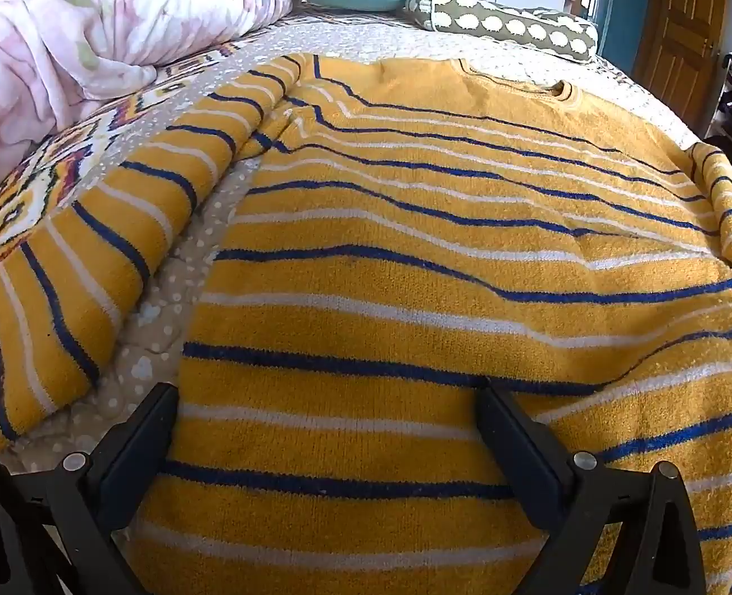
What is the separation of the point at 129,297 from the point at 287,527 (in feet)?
0.33

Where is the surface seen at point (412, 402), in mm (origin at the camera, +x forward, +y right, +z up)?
(94, 13, -29)

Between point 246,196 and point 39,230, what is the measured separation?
0.439 feet

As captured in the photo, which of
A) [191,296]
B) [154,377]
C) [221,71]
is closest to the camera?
[154,377]

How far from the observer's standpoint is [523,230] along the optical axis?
142 mm

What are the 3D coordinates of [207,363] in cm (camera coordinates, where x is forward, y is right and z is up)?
(9.4, -4.7, -2.0)

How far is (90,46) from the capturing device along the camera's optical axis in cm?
20.4

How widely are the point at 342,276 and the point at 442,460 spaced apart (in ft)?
0.21

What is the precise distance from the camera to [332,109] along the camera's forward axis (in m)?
0.20

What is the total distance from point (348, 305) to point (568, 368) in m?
0.08

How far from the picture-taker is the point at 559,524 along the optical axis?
0.174 feet

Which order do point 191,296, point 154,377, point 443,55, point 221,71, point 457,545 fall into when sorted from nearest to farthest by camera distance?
point 457,545 → point 154,377 → point 191,296 → point 221,71 → point 443,55

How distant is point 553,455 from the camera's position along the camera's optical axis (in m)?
0.07

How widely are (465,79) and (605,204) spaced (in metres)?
0.19

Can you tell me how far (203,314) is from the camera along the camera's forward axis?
10.6 centimetres

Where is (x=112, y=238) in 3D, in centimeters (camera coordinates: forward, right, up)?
(11.8, -10.9, 2.5)

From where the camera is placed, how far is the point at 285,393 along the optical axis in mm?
91

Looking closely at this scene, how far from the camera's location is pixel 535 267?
0.13 metres

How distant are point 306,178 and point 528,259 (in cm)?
10.4

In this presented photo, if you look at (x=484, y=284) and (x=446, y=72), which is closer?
(x=484, y=284)

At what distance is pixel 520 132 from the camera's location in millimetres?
215

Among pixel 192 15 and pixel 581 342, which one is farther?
pixel 192 15
